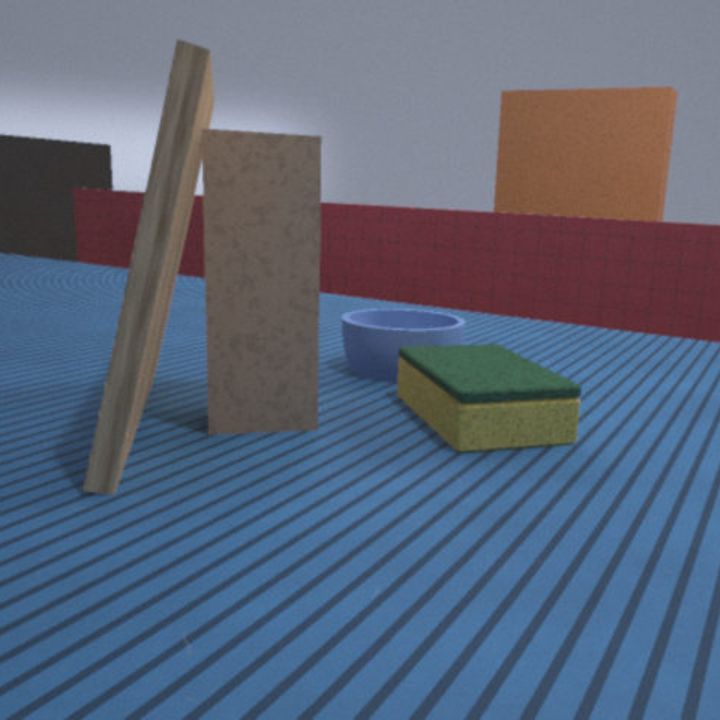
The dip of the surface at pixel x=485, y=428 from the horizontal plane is 90 degrees.
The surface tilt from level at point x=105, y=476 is 90 degrees.
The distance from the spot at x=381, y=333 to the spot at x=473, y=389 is 128 mm.
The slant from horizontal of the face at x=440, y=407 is 90 degrees.
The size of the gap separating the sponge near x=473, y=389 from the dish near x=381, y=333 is 22 mm.
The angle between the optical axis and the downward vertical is 77 degrees.
